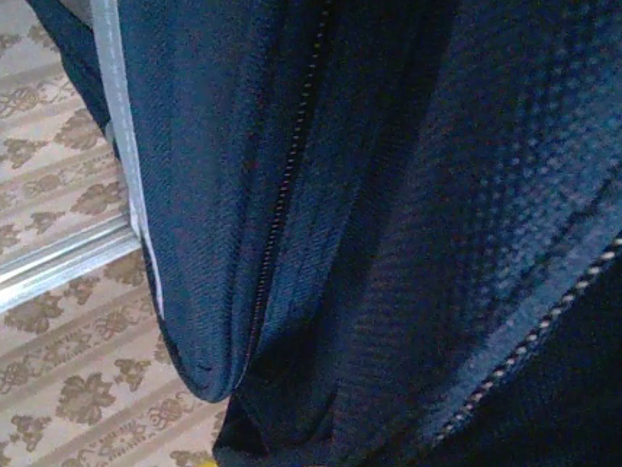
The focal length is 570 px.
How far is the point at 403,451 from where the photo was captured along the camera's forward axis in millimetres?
63

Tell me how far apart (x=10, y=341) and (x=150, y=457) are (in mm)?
233

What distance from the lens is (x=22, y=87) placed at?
0.530m

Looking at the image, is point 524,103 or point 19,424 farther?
point 19,424

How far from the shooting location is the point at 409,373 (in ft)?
0.202

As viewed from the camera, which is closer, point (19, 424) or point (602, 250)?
point (602, 250)

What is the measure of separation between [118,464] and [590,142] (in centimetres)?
75.0

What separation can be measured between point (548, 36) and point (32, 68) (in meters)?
0.559

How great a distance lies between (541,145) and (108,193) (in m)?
0.756

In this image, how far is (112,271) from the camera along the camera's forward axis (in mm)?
803

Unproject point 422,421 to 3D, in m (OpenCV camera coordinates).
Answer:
(0.012, 0.021, 0.060)

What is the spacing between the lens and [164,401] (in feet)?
2.413

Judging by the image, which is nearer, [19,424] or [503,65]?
[503,65]

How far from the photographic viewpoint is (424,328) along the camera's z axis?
2.34 inches

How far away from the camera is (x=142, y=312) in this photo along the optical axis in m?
0.785

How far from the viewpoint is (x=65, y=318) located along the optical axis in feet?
2.482

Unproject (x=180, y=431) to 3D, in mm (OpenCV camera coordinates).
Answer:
(-169, 257, 721)

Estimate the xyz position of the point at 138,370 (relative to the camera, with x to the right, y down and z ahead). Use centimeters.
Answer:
(-22.9, 18.3, 74.7)

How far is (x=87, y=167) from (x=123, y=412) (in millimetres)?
310

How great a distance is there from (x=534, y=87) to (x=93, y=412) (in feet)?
2.498

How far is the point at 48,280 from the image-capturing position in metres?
0.763
